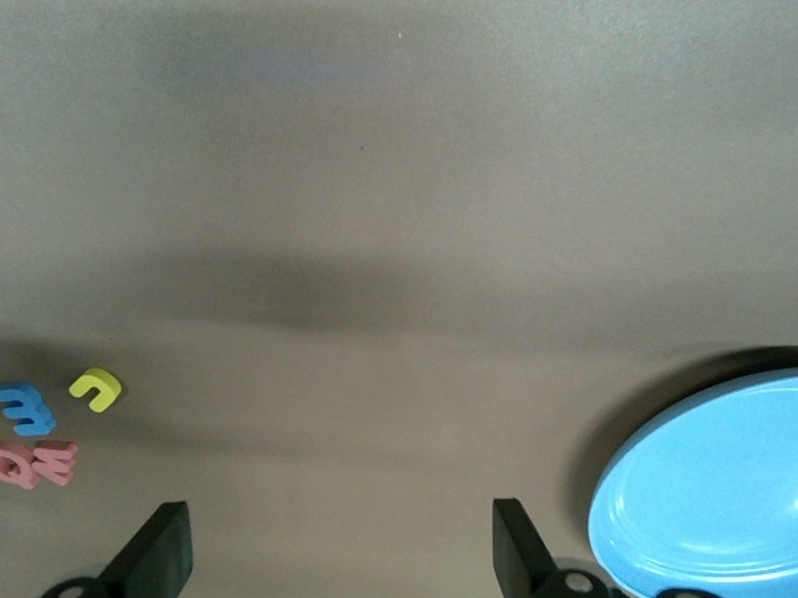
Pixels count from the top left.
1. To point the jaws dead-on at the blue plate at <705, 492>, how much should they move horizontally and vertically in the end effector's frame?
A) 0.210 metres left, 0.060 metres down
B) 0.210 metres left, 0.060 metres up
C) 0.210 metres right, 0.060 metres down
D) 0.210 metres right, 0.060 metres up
C) 0.210 metres right, 0.060 metres down
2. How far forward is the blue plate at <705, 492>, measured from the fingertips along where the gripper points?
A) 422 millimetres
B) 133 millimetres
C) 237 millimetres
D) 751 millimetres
B) 133 millimetres
